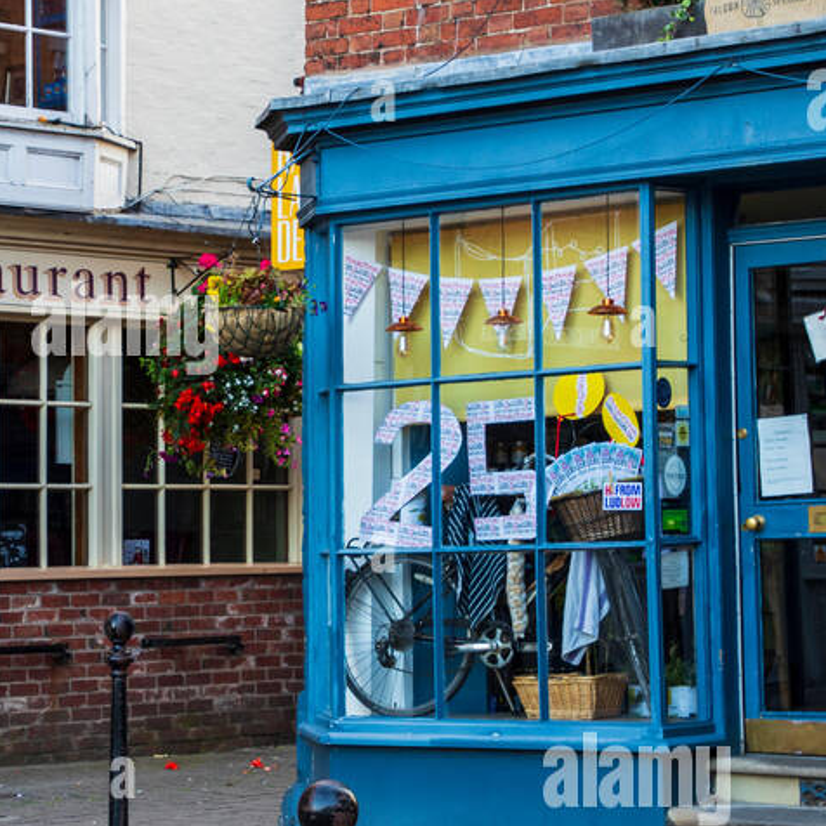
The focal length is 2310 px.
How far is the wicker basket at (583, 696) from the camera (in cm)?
998.4
